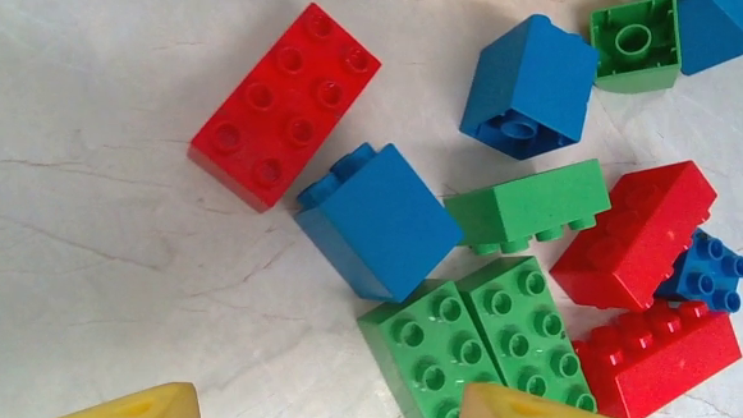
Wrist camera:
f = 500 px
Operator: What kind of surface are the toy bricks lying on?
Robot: A pale, marble-like surface with veins
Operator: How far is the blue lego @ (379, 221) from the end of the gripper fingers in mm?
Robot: 69
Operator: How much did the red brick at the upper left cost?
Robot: Can't tell from the photo
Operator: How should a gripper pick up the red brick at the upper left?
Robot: Close the jaws on its two long, parallel sides and lift it straight up.
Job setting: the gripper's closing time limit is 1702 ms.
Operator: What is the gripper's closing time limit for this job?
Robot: The gripper's closing time limit is 1702 ms.
